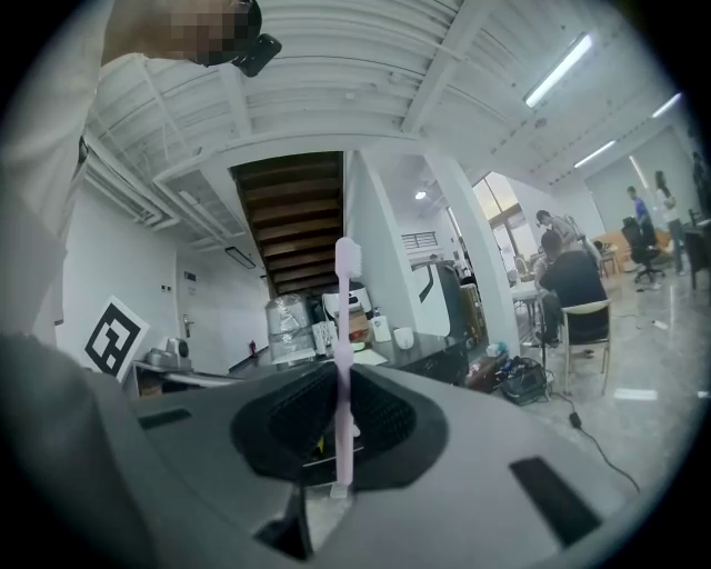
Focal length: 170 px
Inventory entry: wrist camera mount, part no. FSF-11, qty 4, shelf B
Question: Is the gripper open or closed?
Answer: Closed on an object

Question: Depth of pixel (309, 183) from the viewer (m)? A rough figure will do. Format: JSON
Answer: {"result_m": 1.8}

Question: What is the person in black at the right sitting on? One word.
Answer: Chair

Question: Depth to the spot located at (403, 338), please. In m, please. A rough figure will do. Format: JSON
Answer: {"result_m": 0.6}

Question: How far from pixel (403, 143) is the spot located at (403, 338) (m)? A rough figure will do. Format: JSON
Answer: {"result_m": 2.0}

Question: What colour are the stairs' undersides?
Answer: The undersides of the stairs are brown.

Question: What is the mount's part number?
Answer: The part number is FSF-11.

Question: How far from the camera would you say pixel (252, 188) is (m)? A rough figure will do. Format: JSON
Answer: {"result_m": 1.6}

